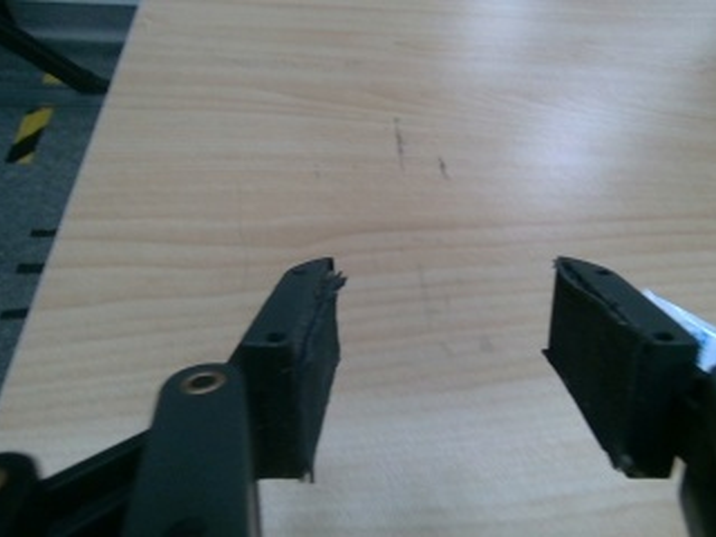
Input: What distance separates the surface at <667, 59> from the camera, in cm? Just the number.
Output: 33.5
Input: Find the depth of the surface at <549, 242>. I need it in cm. Just the number.
Output: 22.1
Input: From where this photo was taken, how far away is the surface at <356, 32>, in cm? Just the number.
Output: 32.1
Input: Determine the distance from the surface at <236, 61> to the surface at <667, 59>. I need it in cm. Just the number.
Output: 30.1
Input: What depth would a depth sensor at the camera report for the surface at <692, 189>, in cm? Just the number.
Output: 25.1
